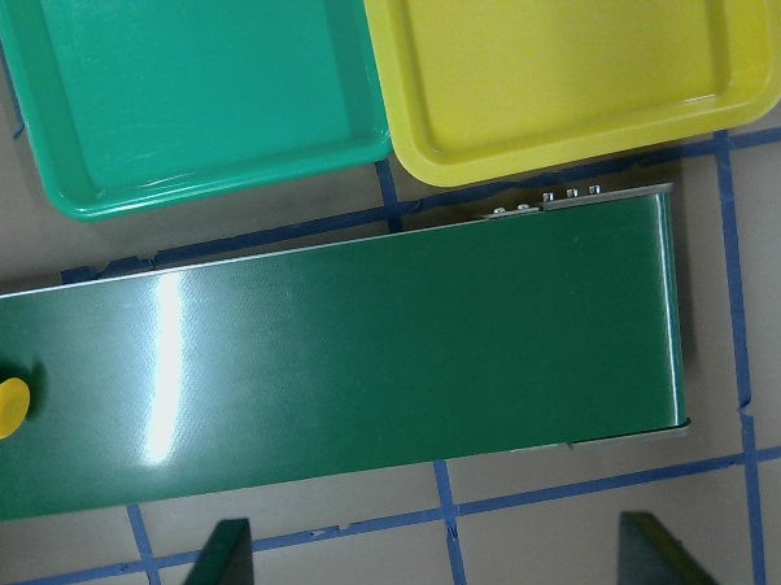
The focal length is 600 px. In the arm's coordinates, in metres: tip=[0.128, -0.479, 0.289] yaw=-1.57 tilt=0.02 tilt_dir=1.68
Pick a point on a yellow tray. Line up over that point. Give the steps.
Yellow tray: pixel (501, 87)
Spot straight below the gripper: (411, 362)
Error right in the image: about 0.067 m
Error up in the image: about 0.181 m
Image right, in the arm's axes = (cos(yaw), sin(yaw)) = (cos(-1.57), sin(-1.57)) = (0.001, -1.000)
Image up, in the arm's axes = (-sin(yaw), cos(yaw)) = (1.000, 0.001)
Move = error right * image right + error up * image up = 0.067 * (0.001, -1.000) + 0.181 * (1.000, 0.001) = (0.181, -0.067) m
New position = tip + move = (0.128, -0.479) + (0.181, -0.067) = (0.309, -0.546) m
Distance to move = sqrt(0.181^2 + (-0.067)^2) = 0.193 m
Lined up already (within 0.02 m)? 0.193 >= 0.02, so no
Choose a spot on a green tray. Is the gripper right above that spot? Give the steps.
Green tray: pixel (157, 103)
Spot straight below the gripper: (411, 362)
Error right in the image: about -0.173 m
Error up in the image: about 0.177 m
Image right, in the arm's axes = (cos(yaw), sin(yaw)) = (cos(-1.57), sin(-1.57)) = (0.001, -1.000)
Image up, in the arm's axes = (-sin(yaw), cos(yaw)) = (1.000, 0.001)
Move = error right * image right + error up * image up = -0.173 * (0.001, -1.000) + 0.177 * (1.000, 0.001) = (0.177, 0.173) m
New position = tip + move = (0.128, -0.479) + (0.177, 0.173) = (0.305, -0.306) m
Distance to move = sqrt(0.177^2 + 0.173^2) = 0.248 m
Lined up (within 0.02 m)? 0.248 >= 0.02, so no
